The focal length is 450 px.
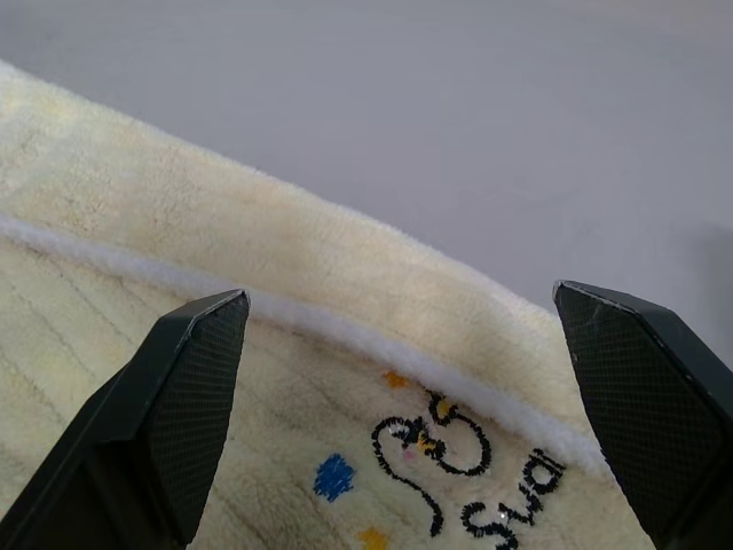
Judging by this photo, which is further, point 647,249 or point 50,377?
point 647,249

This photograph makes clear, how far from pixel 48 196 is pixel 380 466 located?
132mm

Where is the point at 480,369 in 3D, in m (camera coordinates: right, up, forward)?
(0.031, -0.025, 0.117)

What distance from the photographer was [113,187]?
0.15m

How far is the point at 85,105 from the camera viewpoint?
170mm

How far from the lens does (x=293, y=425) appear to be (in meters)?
0.12

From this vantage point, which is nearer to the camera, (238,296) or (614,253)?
(238,296)

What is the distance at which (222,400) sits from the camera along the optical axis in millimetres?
86

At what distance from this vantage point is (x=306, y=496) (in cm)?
10.6

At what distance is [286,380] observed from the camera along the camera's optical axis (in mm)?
120

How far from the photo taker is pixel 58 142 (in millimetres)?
156

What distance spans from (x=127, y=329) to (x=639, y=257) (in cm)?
17.7

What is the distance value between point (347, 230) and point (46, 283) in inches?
3.55

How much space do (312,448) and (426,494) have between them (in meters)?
0.03

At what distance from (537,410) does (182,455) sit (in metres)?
0.08

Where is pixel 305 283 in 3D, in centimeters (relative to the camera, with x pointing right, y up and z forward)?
(-1.6, -0.3, 13.2)

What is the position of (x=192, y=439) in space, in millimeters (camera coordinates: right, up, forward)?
(-27, -26, 71)

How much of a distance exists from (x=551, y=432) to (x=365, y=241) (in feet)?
0.23

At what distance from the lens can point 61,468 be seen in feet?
0.18

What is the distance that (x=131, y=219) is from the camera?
0.14m
